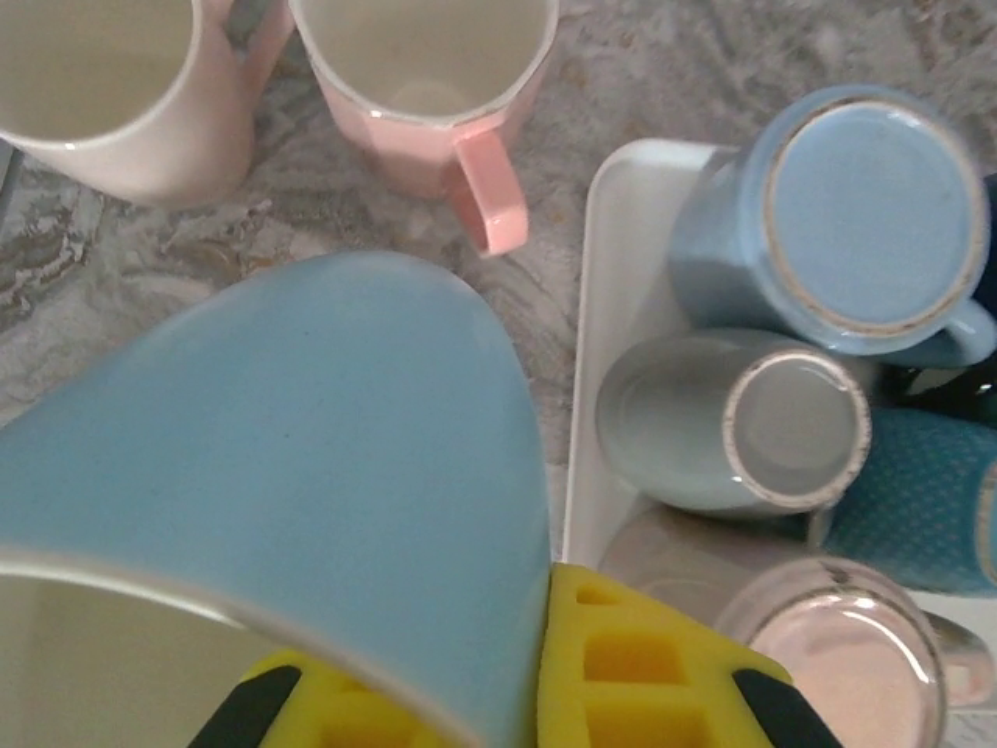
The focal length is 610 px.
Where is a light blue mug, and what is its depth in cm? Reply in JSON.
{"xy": [302, 466], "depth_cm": 6.4}
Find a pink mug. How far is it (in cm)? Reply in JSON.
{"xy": [430, 81], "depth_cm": 29.6}
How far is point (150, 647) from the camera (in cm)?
9.7
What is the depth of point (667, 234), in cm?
30.5
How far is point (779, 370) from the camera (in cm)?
19.9
